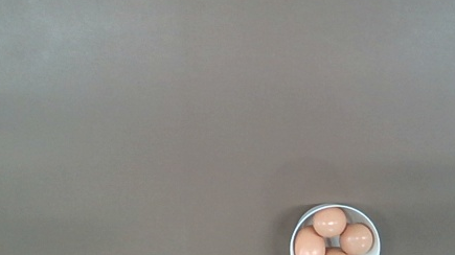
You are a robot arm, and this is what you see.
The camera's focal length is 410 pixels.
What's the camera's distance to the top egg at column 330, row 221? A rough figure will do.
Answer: The camera is 0.52 m from the top egg at column 330, row 221.
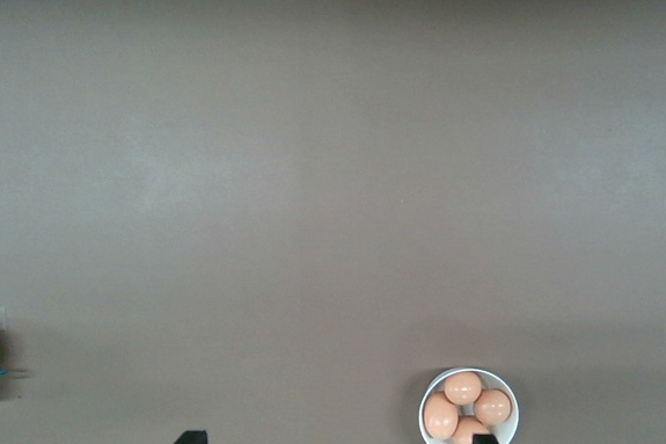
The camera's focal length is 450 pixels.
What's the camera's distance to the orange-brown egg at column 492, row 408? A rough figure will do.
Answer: The camera is 0.53 m from the orange-brown egg at column 492, row 408.
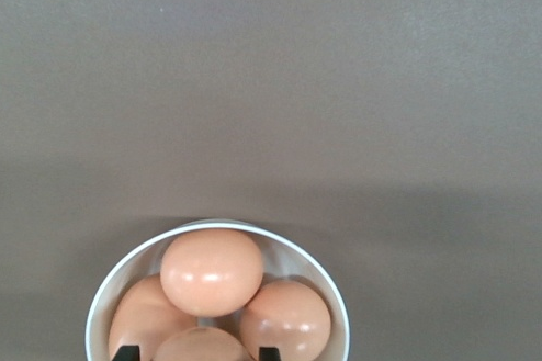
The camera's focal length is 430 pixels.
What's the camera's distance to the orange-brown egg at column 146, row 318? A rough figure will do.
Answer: The camera is 0.19 m from the orange-brown egg at column 146, row 318.
